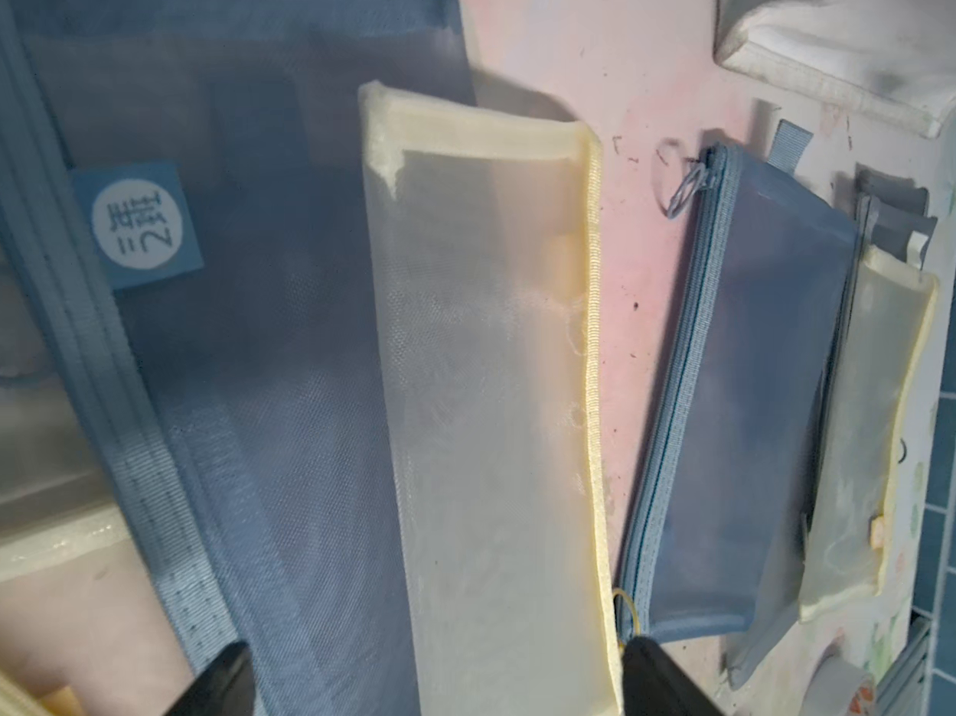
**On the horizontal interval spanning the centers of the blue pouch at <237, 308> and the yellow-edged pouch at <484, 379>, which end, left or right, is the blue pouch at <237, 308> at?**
left

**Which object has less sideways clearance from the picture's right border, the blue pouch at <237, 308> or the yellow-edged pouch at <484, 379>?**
the yellow-edged pouch

